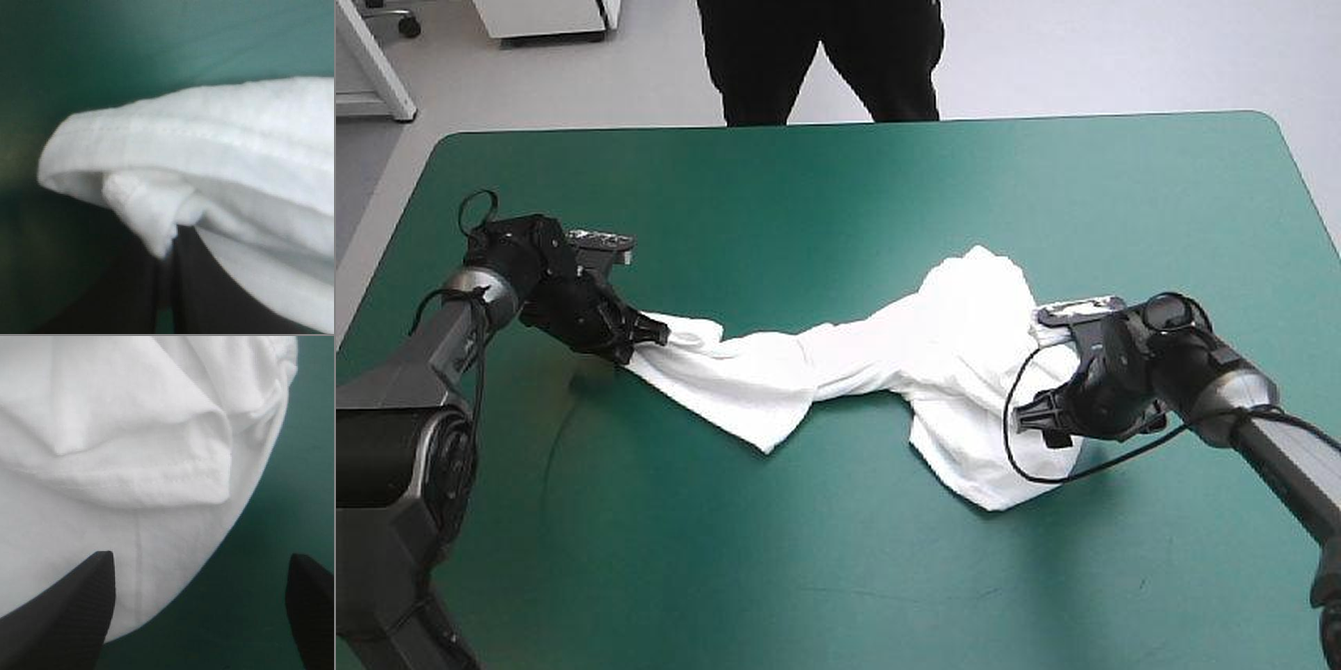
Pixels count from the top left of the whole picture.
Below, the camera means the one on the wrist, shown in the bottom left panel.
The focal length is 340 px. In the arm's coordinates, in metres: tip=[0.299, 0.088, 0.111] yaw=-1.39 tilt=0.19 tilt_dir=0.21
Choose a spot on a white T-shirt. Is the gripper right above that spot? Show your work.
White T-shirt: at (114, 440)
Spot straight below the gripper: (200, 552)
Gap right in the picture ≈ -0.033 m
Gap up in the picture ≈ 0.047 m
Picture right, in the arm's axes = (cos(yaw), sin(yaw)) = (cos(-1.39), sin(-1.39)) = (0.180, -0.984)
Picture up, in the arm's axes = (-sin(yaw), cos(yaw)) = (0.984, 0.180)
Move = gap right × picture right + gap up × picture up = -0.033 × (0.180, -0.984) + 0.047 × (0.984, 0.180) = (0.040, 0.041) m
Target = tip + move = (0.299, 0.088) + (0.040, 0.041) = (0.339, 0.129) m
Distance to move = √(0.040² + 0.041²) = 0.057 m
Lined up (within 0.02 m)? 0.057 ≥ 0.02, so no
